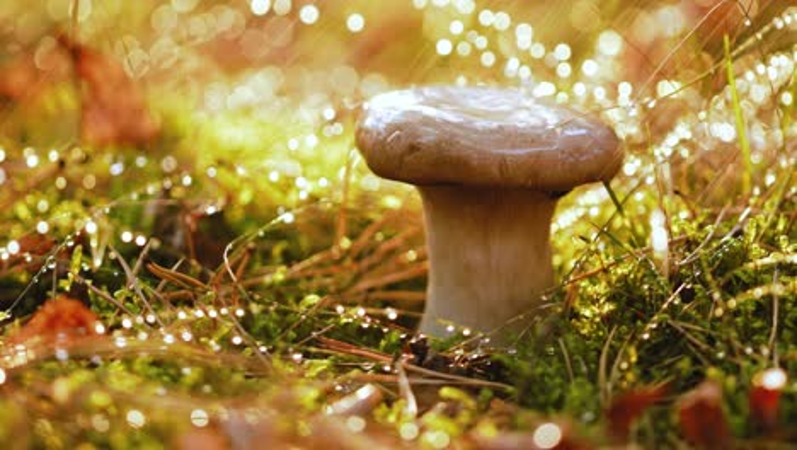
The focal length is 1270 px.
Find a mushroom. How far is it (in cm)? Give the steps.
Pixel: (482, 190)
Edges: (465, 87), (506, 319)
Size in pixels = √((506 - 465)² + (319 - 87)²) = 236 px
Actual size ≈ 6.5 cm
Depth = focal length × actual size / size in pixels = 1270 × 6.5 / 236 = 35.0 cm
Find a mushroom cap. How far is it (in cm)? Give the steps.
Pixel: (486, 138)
Edges: (360, 128), (622, 152)
Size in pixels = √((622 - 360)² + (152 - 128)²) = 263 px
Actual size ≈ 7.0 cm
Depth = focal length × actual size / size in pixels = 1270 × 7.0 / 263 = 33.8 cm
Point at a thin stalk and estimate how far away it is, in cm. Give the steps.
Pixel: (738, 118)
Edges: (726, 34), (748, 195)
Size in pixels = √((748 - 726)² + (195 - 34)²) = 162 px
Actual size ≈ 4.2 cm
Depth = focal length × actual size / size in pixels = 1270 × 4.2 / 162 = 32.9 cm
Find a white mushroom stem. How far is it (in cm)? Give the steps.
Pixel: (484, 254)
Edges: (443, 334), (508, 188)
Size in pixels = √((508 - 443)² + (334 - 188)²) = 160 px
Actual size ≈ 4.7 cm
Depth = focal length × actual size / size in pixels = 1270 × 4.7 / 160 = 37.3 cm
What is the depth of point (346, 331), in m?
0.37
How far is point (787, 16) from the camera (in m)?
0.38
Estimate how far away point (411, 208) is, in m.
0.46
